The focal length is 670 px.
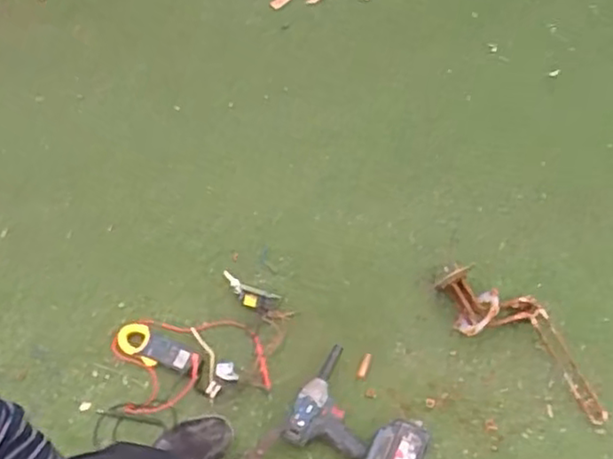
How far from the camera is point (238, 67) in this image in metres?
1.932

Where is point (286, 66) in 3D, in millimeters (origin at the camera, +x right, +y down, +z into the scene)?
(-55, -465, 1876)

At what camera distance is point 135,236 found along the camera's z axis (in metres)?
1.648

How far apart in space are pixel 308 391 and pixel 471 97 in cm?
90.4

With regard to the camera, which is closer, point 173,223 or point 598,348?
point 598,348

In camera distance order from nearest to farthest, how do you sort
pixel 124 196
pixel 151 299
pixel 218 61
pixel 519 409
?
pixel 519 409 → pixel 151 299 → pixel 124 196 → pixel 218 61

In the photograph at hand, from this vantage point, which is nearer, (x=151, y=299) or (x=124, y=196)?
(x=151, y=299)

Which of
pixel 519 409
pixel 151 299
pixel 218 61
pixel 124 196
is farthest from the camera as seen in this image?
pixel 218 61

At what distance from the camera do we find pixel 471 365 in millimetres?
1406

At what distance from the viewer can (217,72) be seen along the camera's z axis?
194.8 cm

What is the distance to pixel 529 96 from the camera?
1.736m

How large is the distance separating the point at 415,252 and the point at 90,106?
3.566ft

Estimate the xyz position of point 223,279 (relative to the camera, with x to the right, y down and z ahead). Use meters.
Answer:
(-0.185, 0.111, 1.508)

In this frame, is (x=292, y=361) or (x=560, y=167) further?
(x=560, y=167)

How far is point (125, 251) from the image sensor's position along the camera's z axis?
5.340ft

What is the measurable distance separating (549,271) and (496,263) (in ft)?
0.406

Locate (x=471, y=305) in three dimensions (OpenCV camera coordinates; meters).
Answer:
(0.356, 0.163, 1.436)

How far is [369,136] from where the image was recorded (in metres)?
1.680

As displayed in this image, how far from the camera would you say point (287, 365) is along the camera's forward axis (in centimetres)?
141.4

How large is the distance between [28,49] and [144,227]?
80.0 centimetres

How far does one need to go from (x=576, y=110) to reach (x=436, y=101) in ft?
1.223

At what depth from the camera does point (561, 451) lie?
131.9 centimetres

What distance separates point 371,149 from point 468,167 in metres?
0.252
